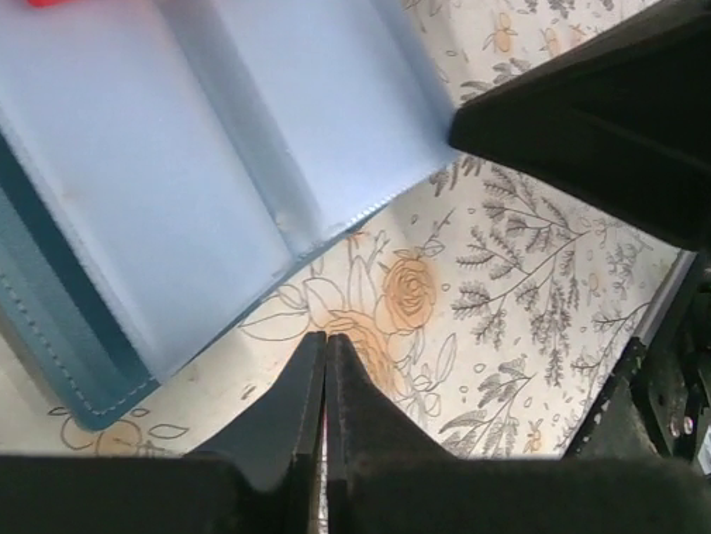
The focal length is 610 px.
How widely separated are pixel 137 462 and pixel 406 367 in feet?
0.617

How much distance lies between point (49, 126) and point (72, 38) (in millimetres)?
22

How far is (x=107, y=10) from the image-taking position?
14.2 centimetres

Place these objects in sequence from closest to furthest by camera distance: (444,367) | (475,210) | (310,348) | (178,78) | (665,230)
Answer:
(310,348)
(178,78)
(665,230)
(444,367)
(475,210)

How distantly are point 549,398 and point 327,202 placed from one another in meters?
0.160

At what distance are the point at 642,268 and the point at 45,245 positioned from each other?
327 millimetres

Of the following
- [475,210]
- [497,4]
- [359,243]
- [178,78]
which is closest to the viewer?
[178,78]

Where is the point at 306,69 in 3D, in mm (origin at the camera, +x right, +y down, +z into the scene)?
(-15, -58, 177)

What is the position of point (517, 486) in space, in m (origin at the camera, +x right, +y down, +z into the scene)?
(0.009, 0.012, 0.033)

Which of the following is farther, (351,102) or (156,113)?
(351,102)

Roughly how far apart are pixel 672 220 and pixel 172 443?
0.153m

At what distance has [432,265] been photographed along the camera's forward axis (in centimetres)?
23.4

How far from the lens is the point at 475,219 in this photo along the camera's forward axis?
25.4cm

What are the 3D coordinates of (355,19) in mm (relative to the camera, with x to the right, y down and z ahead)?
(0, -78, 189)

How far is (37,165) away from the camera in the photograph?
0.127 m

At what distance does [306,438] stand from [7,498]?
5.5 centimetres

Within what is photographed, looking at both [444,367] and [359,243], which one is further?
[444,367]

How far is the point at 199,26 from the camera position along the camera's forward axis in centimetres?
15.9

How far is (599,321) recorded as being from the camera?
31.6 centimetres

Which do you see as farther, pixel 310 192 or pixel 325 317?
pixel 325 317

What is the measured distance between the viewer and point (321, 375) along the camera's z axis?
113 mm

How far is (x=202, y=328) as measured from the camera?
15.1 centimetres

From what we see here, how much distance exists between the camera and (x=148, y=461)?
3.3cm
